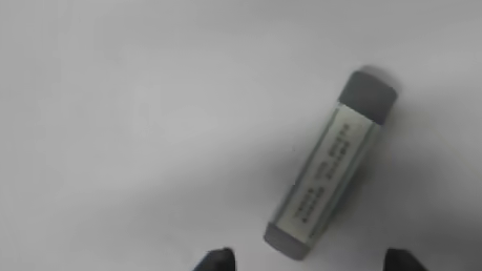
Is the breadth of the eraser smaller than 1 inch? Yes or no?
yes
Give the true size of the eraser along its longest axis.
2.5 inches
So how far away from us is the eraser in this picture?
6.0 inches
